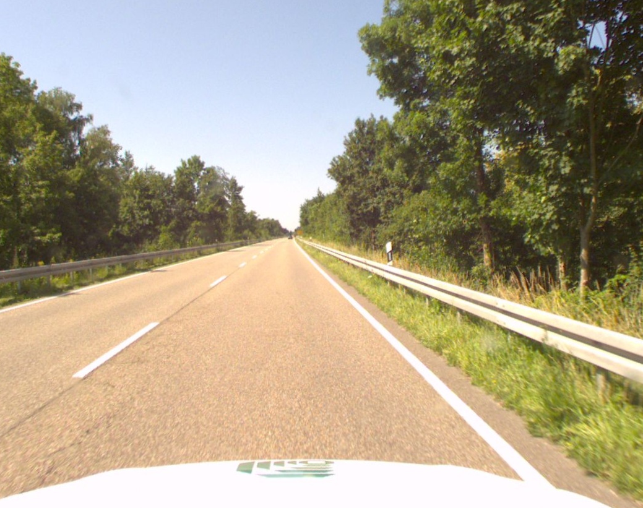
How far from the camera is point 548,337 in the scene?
5811mm

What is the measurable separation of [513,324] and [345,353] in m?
2.17

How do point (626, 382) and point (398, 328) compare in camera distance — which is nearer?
point (626, 382)

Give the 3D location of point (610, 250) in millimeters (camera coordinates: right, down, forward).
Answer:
(9912, -124, 21660)

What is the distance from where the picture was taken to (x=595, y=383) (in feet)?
16.5

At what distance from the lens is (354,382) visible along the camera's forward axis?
628 centimetres

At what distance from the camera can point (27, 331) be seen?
32.1 ft

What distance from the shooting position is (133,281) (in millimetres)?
21421

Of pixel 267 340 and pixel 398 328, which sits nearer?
pixel 267 340

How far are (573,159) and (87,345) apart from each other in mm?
10046

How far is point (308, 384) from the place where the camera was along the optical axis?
6.39 metres

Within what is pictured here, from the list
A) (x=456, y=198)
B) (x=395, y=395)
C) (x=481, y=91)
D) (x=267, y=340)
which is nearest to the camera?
(x=395, y=395)

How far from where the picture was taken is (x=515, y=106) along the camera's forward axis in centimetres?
1390

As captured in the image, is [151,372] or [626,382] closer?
[626,382]

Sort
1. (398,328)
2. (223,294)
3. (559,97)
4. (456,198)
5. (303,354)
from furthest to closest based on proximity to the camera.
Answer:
1. (456,198)
2. (223,294)
3. (559,97)
4. (398,328)
5. (303,354)

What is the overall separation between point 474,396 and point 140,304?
965 centimetres

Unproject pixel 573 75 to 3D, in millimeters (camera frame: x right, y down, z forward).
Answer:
(4968, -3526, 12242)

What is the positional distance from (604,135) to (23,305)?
14.5 meters

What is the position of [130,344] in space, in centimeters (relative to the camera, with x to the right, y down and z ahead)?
(-278, 129, 852)

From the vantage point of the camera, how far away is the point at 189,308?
1280 centimetres

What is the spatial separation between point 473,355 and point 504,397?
47.9 inches

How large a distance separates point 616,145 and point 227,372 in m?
11.7

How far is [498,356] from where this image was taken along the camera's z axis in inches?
252
